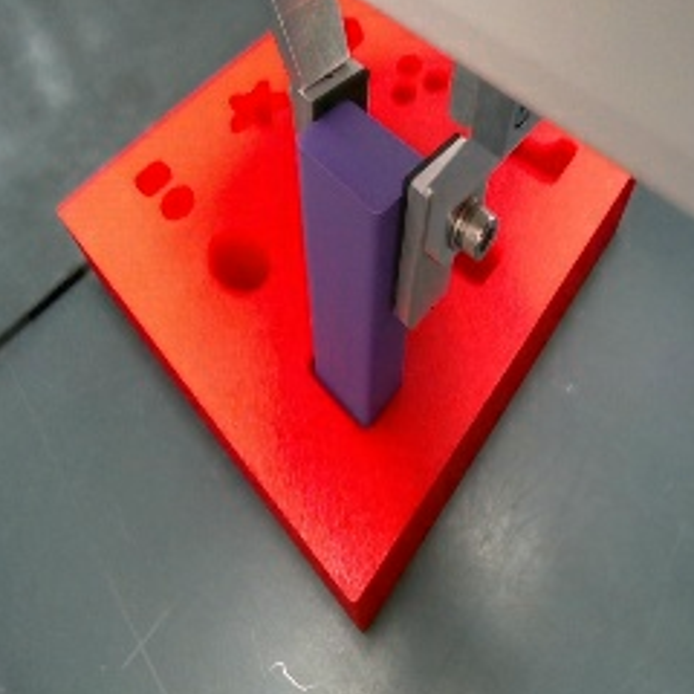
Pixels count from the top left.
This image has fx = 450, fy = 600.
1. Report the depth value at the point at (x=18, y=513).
22.9 cm
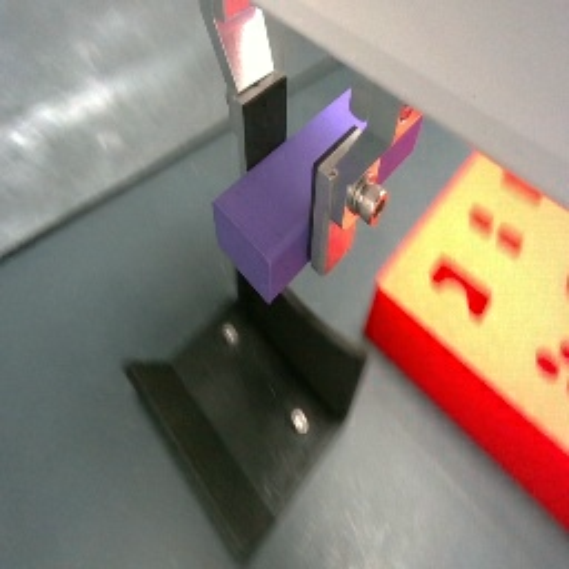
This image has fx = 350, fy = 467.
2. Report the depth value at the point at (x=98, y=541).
21.3 cm
